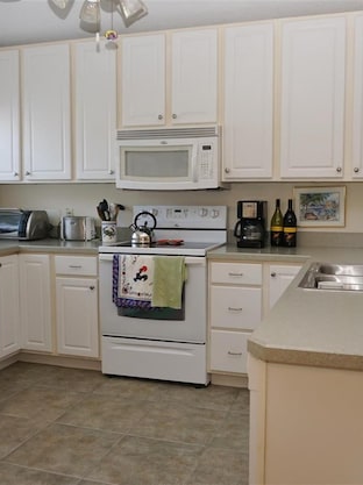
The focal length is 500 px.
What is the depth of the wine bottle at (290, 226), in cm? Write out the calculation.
Edges: (290, 198), (290, 247)
Real size: about 32.8 cm
Size in the image = 247 - 198 = 49 px
Distance from the camera = focal length * real size / size in the image = 500 * 32.8 / 49 = 334.7 cm
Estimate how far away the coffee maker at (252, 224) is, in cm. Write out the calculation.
Edges: (250, 200), (250, 248)
Real size: about 32.3 cm
Size in the image = 248 - 200 = 48 px
Distance from the camera = focal length * real size / size in the image = 500 * 32.3 / 48 = 336.5 cm
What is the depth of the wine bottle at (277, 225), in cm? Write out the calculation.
Edges: (277, 198), (275, 247)
Real size: about 33.2 cm
Size in the image = sqrt((277 - 275)^2 + (247 - 198)^2) = 49 px
Distance from the camera = focal length * real size / size in the image = 500 * 33.2 / 49 = 338.8 cm
